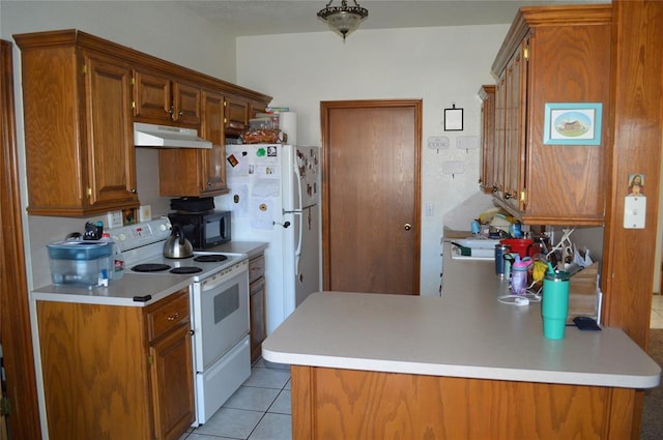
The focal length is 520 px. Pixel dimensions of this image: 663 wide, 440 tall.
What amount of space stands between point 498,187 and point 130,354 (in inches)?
86.1

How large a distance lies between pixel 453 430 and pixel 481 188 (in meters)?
3.05

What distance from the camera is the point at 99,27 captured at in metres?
3.04

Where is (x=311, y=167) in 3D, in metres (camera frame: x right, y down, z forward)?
(-0.17, -0.45, 4.42)

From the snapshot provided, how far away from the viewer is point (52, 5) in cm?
267

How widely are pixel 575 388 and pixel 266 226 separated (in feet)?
8.75

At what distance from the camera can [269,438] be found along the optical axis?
9.43 ft

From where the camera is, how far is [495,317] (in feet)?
6.98

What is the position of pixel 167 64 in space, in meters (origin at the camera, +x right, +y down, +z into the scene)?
(-0.96, -0.91, 3.06)

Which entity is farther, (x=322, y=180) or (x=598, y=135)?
(x=322, y=180)

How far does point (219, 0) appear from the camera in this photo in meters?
3.75

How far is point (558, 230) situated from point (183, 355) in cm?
224

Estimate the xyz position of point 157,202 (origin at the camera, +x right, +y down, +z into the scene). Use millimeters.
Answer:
(-1200, -122, 3621)

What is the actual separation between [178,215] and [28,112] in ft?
4.29

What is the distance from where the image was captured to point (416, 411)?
5.92 ft

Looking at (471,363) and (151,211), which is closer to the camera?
(471,363)

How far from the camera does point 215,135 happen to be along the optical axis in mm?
3746

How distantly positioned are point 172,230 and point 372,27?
2444mm

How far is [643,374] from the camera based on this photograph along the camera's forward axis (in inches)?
61.7

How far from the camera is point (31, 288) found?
2.57 m

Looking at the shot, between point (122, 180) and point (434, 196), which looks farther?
point (434, 196)

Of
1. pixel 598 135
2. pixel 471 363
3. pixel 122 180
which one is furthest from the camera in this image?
pixel 122 180

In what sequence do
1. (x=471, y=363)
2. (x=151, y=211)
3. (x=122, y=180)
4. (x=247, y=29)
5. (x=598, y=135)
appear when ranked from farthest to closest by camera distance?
(x=247, y=29), (x=151, y=211), (x=122, y=180), (x=598, y=135), (x=471, y=363)
